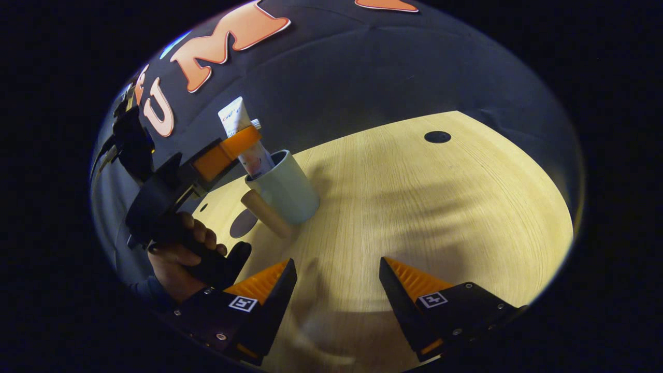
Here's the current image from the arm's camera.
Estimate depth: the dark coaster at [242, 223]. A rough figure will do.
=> 32 centimeters.
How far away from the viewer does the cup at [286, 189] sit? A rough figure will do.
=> 21 centimeters.
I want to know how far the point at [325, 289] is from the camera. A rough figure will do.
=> 14 centimeters.
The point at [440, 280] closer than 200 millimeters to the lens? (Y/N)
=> Y.
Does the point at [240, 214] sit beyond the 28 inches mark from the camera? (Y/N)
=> N.
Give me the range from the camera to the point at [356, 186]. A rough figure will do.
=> 25 centimeters.
